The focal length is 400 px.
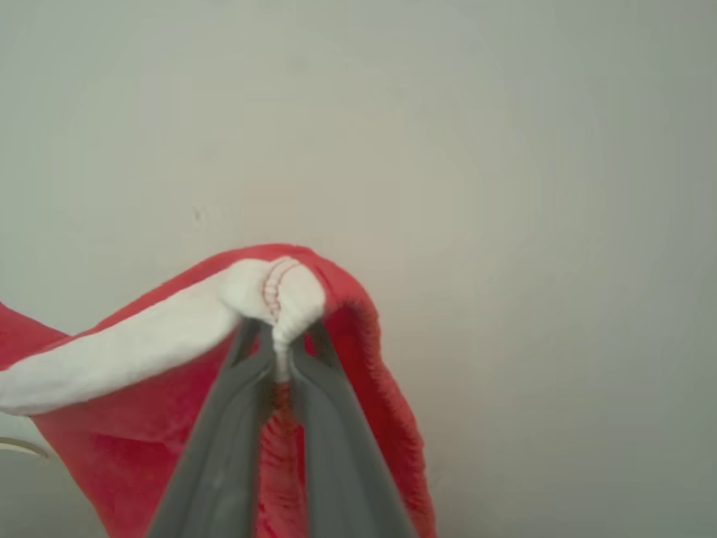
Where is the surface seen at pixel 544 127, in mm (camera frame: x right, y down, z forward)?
(90, -69, 209)

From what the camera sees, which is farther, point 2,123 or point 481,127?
point 2,123

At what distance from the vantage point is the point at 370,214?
0.253m

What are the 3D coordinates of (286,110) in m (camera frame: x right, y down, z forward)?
(-0.043, -0.095, 0.235)

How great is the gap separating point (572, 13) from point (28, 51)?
35.3 centimetres

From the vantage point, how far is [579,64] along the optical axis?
19.4 cm

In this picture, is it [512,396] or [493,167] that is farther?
[512,396]

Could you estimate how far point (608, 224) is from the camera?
0.222m

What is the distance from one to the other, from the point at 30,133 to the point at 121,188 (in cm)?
9.8

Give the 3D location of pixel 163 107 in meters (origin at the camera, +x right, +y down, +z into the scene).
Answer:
(-0.132, -0.111, 0.253)

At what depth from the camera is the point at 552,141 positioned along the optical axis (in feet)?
0.691

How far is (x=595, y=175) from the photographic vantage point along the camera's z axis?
213 millimetres

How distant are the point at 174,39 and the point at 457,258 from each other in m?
0.222

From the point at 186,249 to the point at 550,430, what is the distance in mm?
298

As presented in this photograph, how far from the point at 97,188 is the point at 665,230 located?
0.377 meters

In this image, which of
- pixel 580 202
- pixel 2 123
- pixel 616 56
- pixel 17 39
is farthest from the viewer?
pixel 2 123

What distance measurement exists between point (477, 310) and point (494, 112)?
0.388 feet

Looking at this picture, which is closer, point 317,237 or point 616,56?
point 616,56

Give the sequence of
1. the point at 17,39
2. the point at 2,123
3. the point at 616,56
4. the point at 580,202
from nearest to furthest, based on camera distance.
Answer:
the point at 616,56 → the point at 580,202 → the point at 17,39 → the point at 2,123

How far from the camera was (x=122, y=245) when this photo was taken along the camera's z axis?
32.5cm

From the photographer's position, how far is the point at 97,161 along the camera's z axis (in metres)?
0.287

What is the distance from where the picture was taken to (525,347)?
0.270 metres

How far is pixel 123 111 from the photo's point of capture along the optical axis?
26.1 centimetres
